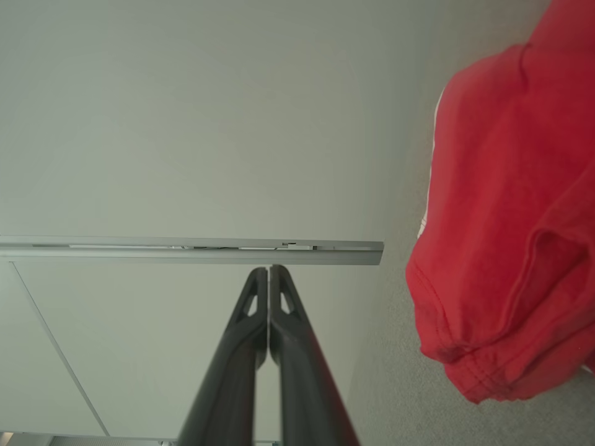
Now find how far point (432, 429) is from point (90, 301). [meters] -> ~0.920 m
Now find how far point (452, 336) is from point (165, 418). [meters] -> ~1.346 m
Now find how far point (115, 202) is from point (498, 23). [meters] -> ~0.747 m
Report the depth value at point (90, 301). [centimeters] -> That's 82.6 cm.
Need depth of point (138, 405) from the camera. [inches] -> Depth: 41.9 in.
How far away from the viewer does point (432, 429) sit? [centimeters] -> I'd say 28.1 cm.
